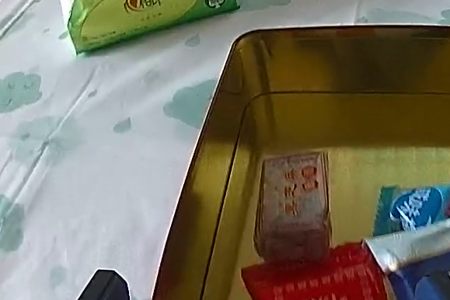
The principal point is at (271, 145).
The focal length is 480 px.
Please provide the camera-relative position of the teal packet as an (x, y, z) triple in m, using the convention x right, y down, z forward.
(0.064, 0.022, 0.184)
